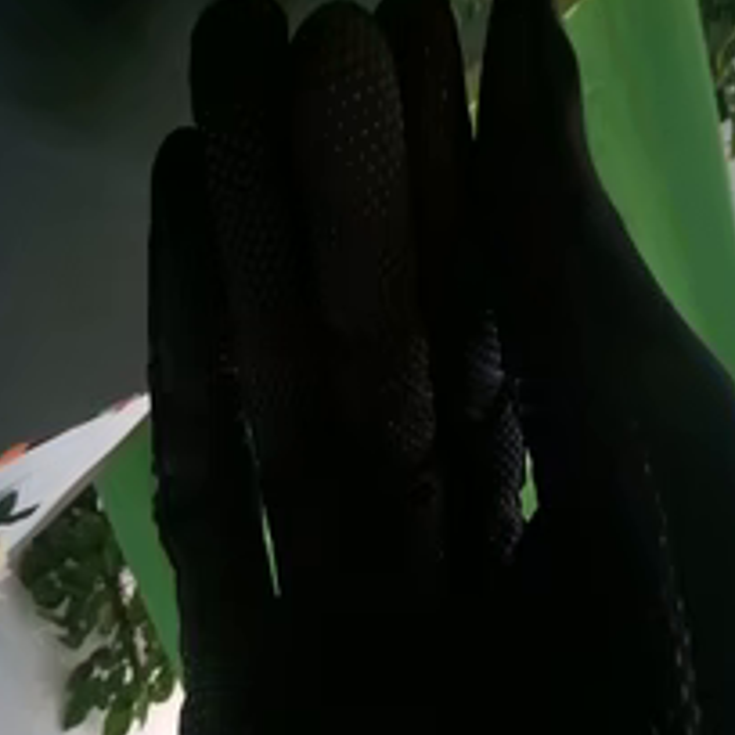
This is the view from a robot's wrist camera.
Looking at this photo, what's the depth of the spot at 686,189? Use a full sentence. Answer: The camera is separated from the spot at 686,189 by 116.6 centimetres.
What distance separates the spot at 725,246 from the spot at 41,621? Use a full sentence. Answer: Measured point to point, the spot at 725,246 and the spot at 41,621 are 358.2 centimetres apart.
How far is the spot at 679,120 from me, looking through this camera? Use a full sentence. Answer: Looking through the camera, the spot at 679,120 is about 114.8 centimetres away.
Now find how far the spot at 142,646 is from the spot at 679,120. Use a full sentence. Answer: The real-world distance between the spot at 679,120 and the spot at 142,646 is approximately 332.1 centimetres.
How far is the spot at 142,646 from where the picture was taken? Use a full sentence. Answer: In camera coordinates, the spot at 142,646 has a depth of 282.7 centimetres.
